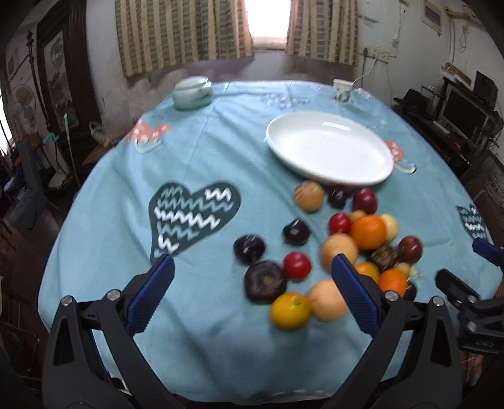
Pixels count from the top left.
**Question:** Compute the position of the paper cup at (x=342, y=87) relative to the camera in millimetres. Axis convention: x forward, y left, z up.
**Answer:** (523, -306, 381)

